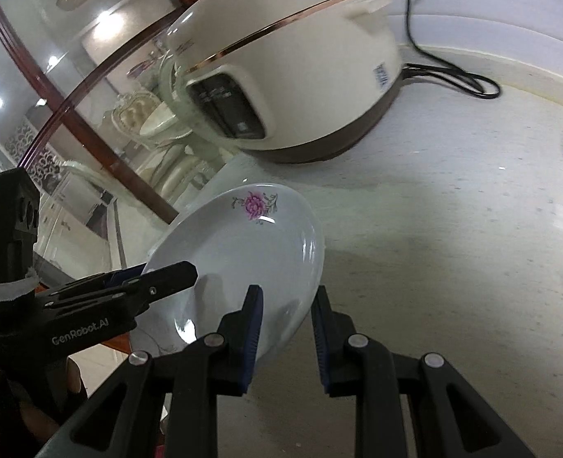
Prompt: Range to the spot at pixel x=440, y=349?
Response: 12.5 cm

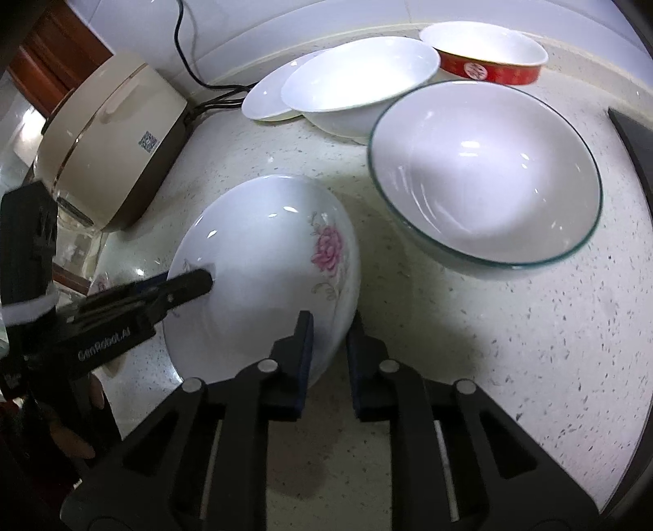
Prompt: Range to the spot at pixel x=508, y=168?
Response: 12.6 cm

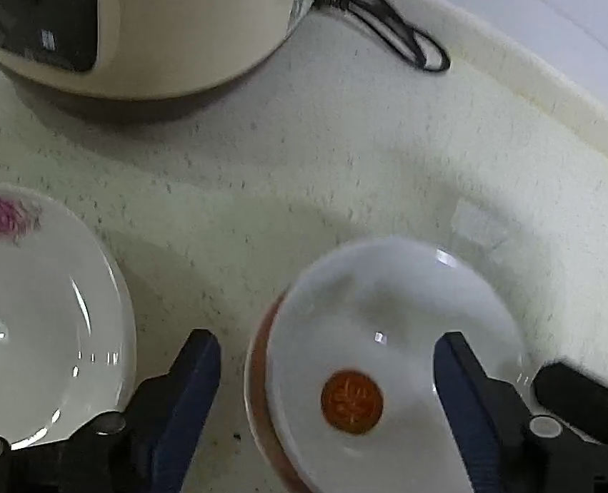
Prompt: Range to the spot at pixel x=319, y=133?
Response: 28.3 cm

